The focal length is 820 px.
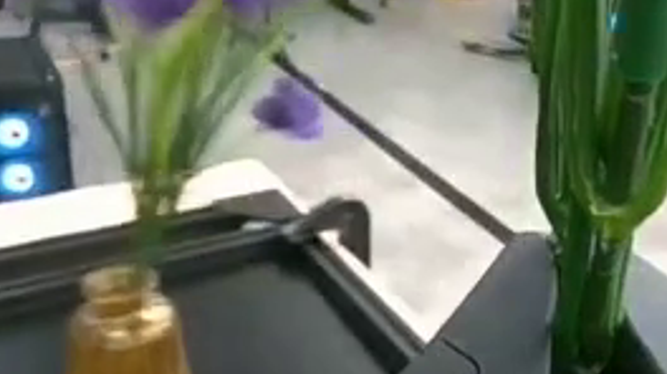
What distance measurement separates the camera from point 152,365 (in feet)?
1.514

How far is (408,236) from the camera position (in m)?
2.459

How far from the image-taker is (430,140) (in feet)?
10.195

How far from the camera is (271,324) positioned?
24.05 inches

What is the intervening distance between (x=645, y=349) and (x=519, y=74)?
391.0 cm

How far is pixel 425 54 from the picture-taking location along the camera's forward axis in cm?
407.1

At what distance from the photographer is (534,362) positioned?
6.9cm

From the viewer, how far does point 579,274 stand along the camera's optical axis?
0.083 m

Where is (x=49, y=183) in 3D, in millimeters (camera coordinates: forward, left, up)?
(2267, 699, 15)

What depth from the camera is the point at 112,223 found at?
28.60 inches

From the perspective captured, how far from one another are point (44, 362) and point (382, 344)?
0.702ft

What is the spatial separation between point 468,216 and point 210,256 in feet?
6.415

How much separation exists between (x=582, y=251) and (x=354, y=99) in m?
3.434

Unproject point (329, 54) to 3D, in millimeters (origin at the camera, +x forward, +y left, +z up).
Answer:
(4041, 5, 645)

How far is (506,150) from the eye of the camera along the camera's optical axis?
3035 millimetres

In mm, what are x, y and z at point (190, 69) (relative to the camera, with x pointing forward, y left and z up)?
(354, 56, 49)
